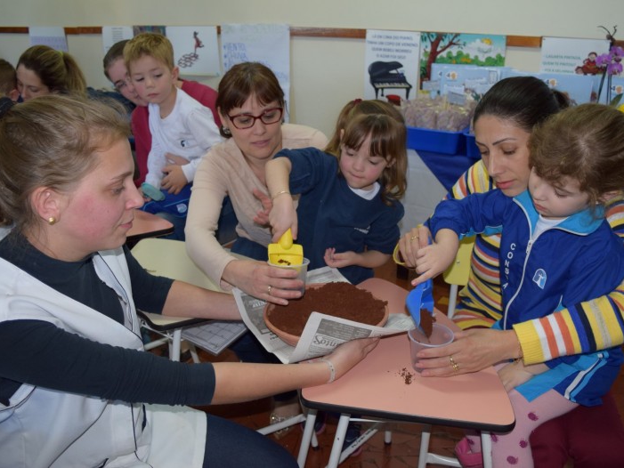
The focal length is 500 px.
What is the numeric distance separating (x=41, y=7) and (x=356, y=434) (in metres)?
5.10

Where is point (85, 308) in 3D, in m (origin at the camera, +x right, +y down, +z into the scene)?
(-0.48, 0.16, 1.08)

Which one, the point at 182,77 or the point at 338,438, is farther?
the point at 182,77

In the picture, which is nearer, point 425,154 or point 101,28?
point 425,154

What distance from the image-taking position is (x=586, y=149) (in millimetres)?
1188

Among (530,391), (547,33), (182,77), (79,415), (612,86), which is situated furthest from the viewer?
(182,77)

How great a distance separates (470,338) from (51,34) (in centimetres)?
529

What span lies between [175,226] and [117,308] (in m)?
1.25

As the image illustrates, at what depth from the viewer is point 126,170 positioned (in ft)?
3.76

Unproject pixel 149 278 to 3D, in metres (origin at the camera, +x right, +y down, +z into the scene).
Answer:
(-0.48, 0.13, 1.51)

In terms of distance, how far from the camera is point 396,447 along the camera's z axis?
6.74ft

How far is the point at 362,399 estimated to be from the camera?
112 cm

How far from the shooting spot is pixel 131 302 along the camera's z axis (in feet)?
4.25

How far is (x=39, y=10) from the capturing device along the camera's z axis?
5009 millimetres

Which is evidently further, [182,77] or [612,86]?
[182,77]

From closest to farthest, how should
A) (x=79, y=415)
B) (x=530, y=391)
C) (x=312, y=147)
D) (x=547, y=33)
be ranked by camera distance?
1. (x=79, y=415)
2. (x=530, y=391)
3. (x=312, y=147)
4. (x=547, y=33)

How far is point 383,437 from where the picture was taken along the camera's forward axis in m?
2.11

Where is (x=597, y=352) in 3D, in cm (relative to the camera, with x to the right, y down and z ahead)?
(72, 30, 127)

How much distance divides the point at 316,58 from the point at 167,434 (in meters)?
3.23

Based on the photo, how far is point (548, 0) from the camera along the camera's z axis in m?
3.03

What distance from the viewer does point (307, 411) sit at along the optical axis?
66.5 inches

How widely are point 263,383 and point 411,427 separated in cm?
124

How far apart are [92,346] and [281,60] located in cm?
334
